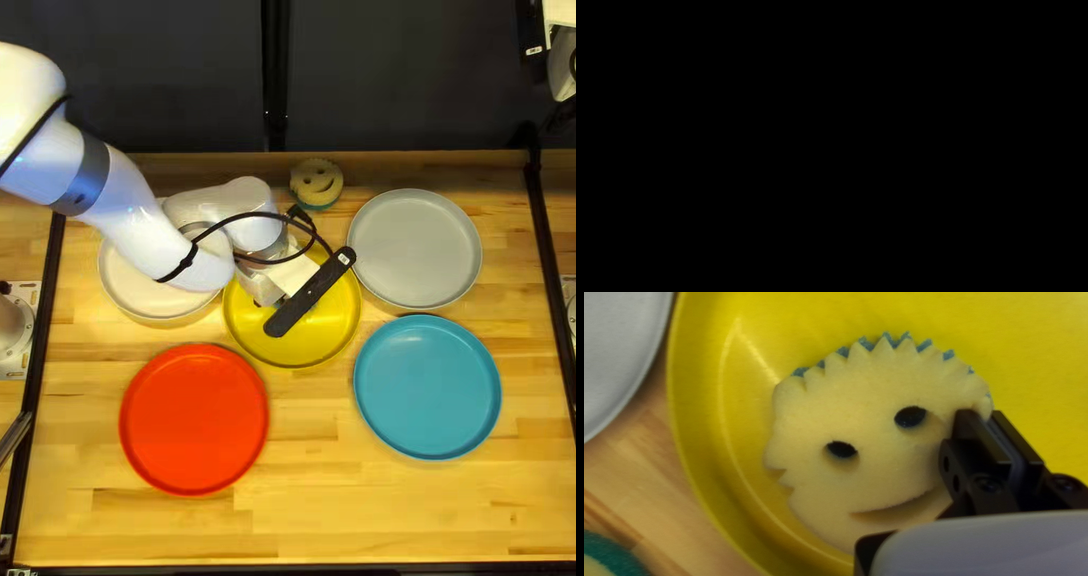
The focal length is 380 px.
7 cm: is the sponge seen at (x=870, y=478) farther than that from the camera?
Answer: Yes
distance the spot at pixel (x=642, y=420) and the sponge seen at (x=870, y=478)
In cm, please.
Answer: Roughly 13.6 cm
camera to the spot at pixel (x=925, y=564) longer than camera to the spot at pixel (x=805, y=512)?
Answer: No
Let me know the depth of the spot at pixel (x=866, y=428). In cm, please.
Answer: Roughly 15.8 cm
